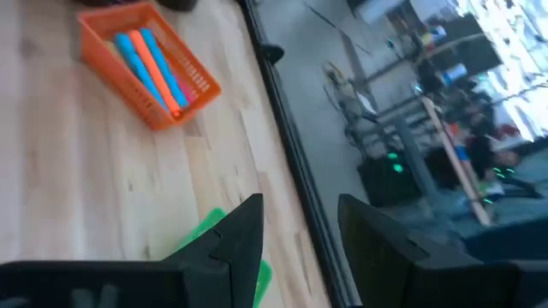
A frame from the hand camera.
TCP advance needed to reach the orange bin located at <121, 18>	11.5 in
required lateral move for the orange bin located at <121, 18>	Left
